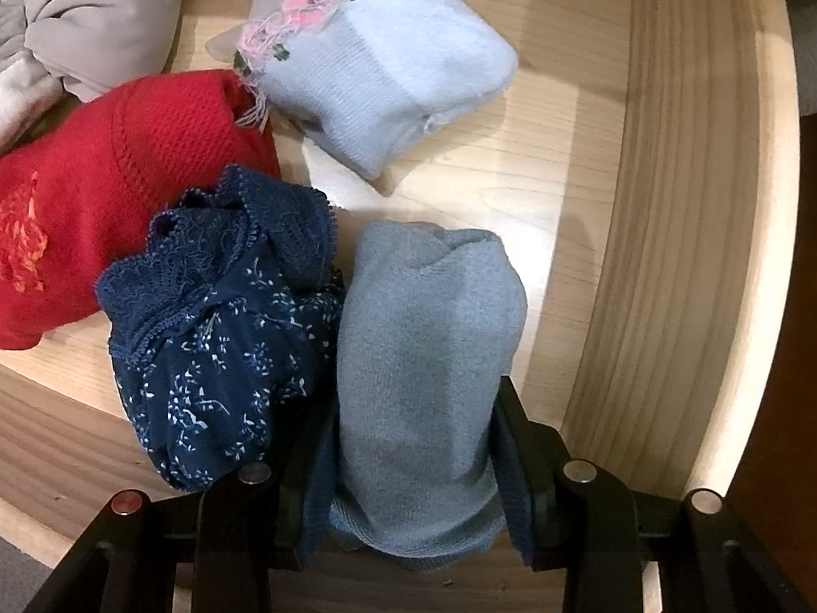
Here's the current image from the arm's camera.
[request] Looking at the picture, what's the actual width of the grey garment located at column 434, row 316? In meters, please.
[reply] It measures about 0.036 m.
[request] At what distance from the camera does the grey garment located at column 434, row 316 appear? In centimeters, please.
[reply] Roughly 9.5 cm.
